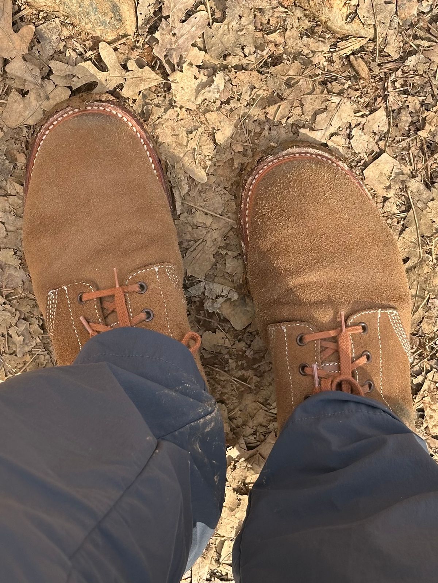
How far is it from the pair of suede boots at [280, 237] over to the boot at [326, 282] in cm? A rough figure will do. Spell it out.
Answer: four centimetres
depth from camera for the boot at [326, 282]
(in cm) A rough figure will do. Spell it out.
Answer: forty-three centimetres
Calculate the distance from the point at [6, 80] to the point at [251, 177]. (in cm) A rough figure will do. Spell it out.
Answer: eighteen centimetres
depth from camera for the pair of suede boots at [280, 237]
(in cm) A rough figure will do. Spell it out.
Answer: forty-four centimetres
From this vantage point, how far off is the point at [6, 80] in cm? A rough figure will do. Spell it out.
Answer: forty-four centimetres
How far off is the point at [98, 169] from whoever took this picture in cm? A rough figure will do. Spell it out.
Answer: forty-four centimetres
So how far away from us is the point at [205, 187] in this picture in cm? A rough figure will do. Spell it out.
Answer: forty-five centimetres
